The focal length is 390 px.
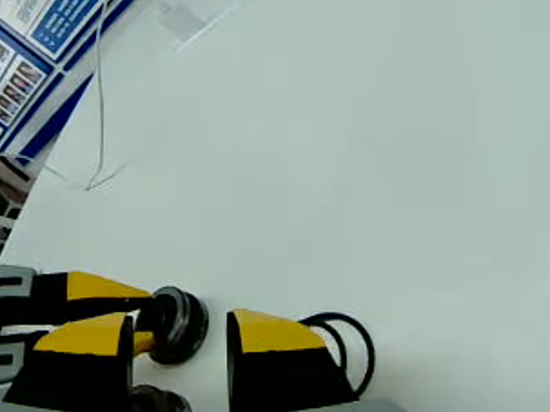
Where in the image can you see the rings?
(354, 354)

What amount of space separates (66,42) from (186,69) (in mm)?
2502

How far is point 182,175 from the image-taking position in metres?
0.309

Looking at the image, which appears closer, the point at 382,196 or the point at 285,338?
the point at 285,338

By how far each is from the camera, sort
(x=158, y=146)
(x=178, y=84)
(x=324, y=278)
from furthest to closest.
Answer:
(x=178, y=84)
(x=158, y=146)
(x=324, y=278)

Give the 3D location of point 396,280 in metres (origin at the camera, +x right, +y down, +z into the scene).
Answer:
(0.050, 0.031, 0.149)

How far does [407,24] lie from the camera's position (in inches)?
8.48

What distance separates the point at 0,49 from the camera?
224.1 cm

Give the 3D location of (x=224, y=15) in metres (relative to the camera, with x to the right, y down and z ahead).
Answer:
(-0.060, -0.251, 0.461)

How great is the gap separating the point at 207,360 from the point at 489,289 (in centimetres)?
13.6

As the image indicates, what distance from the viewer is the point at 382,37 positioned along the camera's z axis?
0.227 meters

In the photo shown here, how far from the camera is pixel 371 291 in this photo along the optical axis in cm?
15.5

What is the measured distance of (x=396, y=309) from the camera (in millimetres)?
143

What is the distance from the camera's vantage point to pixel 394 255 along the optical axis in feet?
0.511

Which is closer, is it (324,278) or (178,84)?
(324,278)

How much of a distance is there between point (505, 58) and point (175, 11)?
1.452ft

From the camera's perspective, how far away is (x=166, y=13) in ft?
1.509

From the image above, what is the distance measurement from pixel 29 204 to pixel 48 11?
7.178 ft
